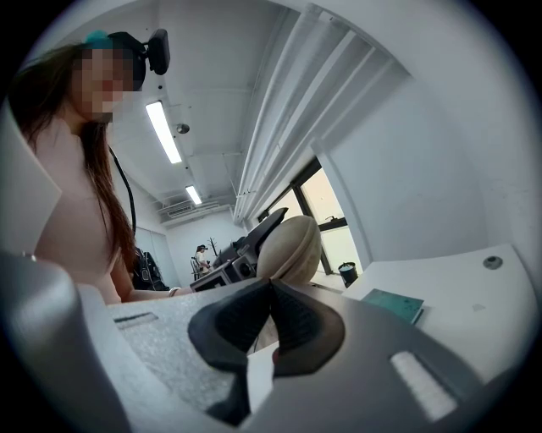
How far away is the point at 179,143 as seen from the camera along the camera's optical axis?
6.773ft

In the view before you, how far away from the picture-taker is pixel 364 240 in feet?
3.20

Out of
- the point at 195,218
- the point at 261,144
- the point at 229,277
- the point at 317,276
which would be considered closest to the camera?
the point at 229,277

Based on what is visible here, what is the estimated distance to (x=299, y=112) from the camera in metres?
1.01

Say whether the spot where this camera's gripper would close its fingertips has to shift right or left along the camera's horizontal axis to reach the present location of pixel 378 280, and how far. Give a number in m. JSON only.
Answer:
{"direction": "right", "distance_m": 0.408}

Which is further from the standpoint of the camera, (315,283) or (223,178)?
(223,178)

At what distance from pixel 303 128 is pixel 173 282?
17.702 feet

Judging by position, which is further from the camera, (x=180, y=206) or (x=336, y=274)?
(x=180, y=206)

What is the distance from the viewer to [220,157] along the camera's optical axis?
3020mm

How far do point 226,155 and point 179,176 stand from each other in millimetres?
1524

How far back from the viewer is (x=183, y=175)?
3.07 meters

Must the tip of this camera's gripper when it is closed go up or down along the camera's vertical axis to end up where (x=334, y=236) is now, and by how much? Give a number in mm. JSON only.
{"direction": "down", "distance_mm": 252}

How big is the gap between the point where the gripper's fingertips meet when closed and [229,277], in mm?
67

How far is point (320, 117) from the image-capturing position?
99.3cm

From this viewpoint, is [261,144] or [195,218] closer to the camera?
[261,144]

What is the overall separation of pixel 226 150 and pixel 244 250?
332.3 cm

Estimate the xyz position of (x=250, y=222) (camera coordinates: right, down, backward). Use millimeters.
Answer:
(-830, 291, -4916)

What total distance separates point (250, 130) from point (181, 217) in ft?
13.56

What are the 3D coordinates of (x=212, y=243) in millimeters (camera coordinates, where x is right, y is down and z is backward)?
(-2325, 1139, -4752)

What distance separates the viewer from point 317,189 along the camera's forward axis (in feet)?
5.77

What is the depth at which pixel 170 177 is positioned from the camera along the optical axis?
287.8cm

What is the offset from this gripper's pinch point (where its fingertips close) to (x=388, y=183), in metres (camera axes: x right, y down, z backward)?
(0.825, -0.280, -0.591)

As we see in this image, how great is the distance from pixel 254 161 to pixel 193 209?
400.1 cm

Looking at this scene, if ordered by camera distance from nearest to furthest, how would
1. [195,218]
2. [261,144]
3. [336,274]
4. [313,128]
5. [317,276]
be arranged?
[313,128] → [261,144] → [336,274] → [317,276] → [195,218]

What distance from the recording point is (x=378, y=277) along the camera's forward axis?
0.38 metres

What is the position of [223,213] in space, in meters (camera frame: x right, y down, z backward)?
(-2.042, -0.079, -5.293)

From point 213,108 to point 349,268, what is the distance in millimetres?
3172
